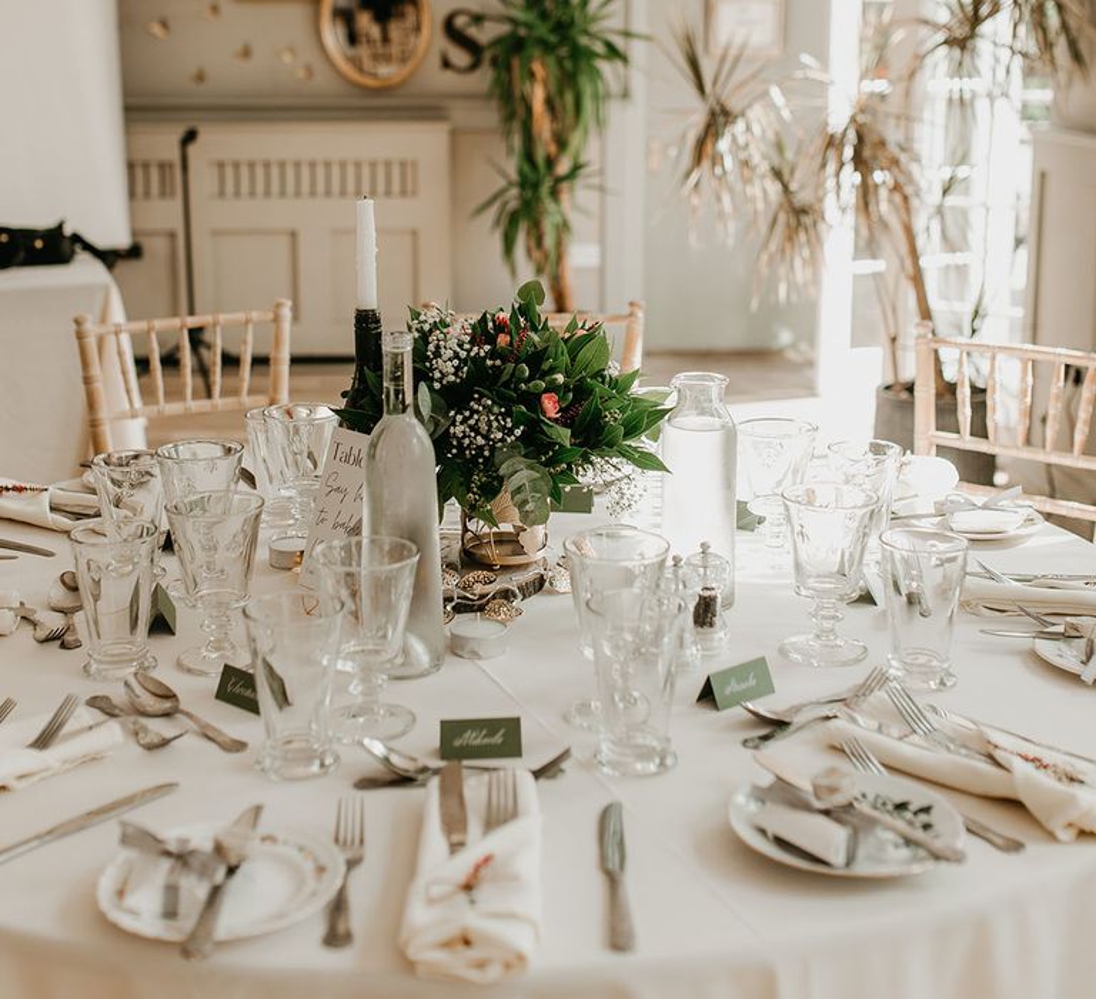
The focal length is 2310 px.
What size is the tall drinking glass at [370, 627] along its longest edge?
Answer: Best guess, 0.15 m.
